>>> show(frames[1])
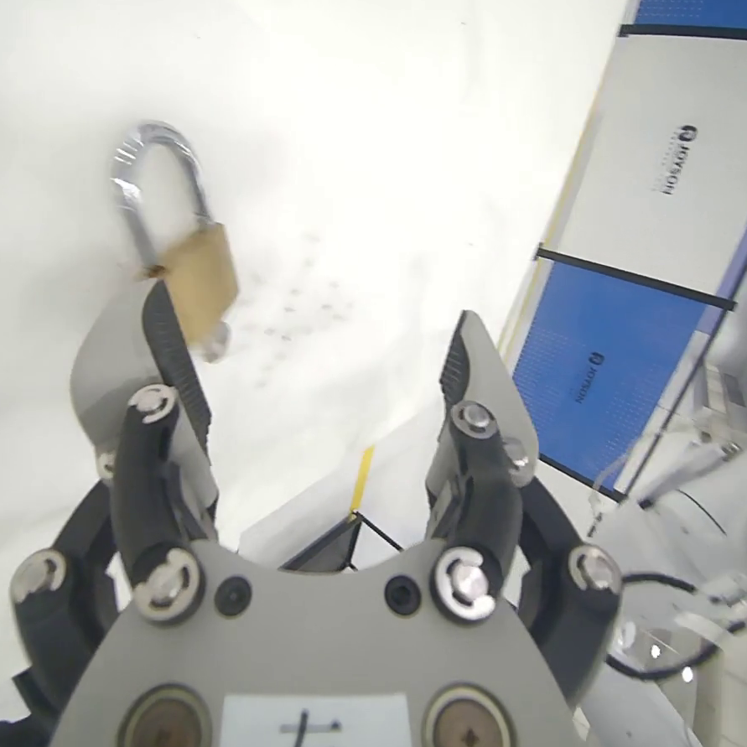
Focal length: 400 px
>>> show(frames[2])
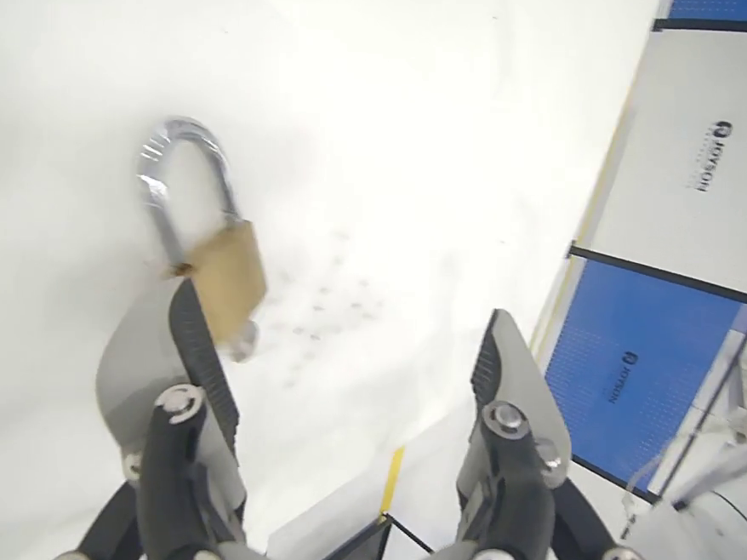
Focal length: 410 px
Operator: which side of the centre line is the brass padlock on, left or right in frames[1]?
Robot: left
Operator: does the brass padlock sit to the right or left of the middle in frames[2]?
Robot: left
